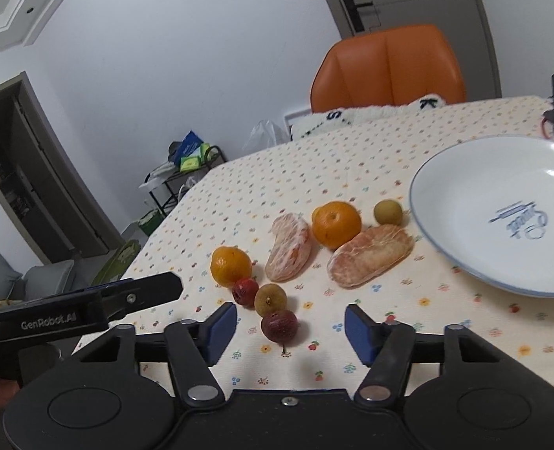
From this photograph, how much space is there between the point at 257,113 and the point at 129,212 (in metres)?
1.668

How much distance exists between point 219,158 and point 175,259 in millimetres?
1712

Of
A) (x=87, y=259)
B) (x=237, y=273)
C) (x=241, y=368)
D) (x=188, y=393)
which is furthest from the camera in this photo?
(x=87, y=259)

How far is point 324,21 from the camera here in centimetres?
134.0

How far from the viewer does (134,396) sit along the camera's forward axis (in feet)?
0.164

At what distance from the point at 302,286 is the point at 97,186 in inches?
111.04

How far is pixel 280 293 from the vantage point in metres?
0.221

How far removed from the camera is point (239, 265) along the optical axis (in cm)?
26.0

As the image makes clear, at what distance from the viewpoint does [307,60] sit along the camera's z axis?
150.9 centimetres

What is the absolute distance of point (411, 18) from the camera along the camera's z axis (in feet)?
3.876

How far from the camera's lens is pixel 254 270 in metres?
0.286

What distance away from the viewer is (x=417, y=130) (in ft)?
1.311

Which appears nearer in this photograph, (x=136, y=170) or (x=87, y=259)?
(x=136, y=170)

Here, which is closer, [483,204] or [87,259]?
[483,204]

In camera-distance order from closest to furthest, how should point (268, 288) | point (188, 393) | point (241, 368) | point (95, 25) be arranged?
point (188, 393) < point (241, 368) < point (268, 288) < point (95, 25)

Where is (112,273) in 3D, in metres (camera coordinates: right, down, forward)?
(-1.442, 0.403, 2.259)

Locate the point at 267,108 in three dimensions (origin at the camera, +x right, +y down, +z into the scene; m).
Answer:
(-0.063, -0.733, 1.750)

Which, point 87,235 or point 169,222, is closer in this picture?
point 169,222

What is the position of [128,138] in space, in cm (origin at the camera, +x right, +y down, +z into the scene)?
(-121.0, -71.1, 210.0)

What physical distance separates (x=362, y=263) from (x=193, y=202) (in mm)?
373

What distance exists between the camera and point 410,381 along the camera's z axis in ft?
0.418

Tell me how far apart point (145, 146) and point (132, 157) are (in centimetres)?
18.6

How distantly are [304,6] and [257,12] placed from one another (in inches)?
10.74
